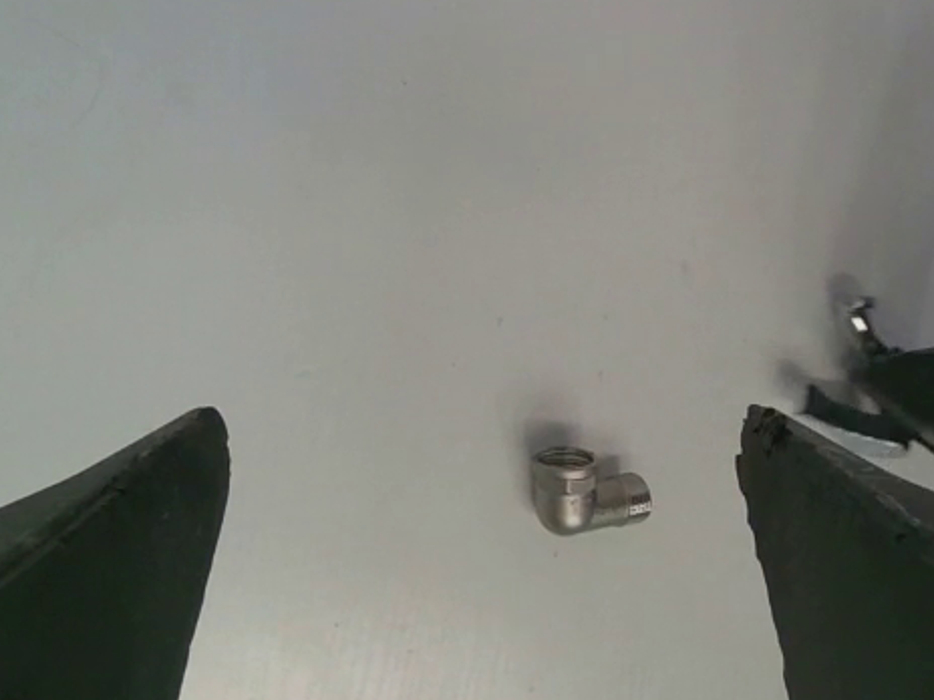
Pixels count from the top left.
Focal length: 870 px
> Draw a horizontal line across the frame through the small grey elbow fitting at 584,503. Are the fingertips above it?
Yes.
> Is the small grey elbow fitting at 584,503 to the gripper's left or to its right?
I'd say right.
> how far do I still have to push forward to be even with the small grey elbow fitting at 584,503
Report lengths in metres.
Around 0.071m forward.
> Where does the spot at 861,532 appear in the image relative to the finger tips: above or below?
In the image, the spot at 861,532 is below the finger tips.
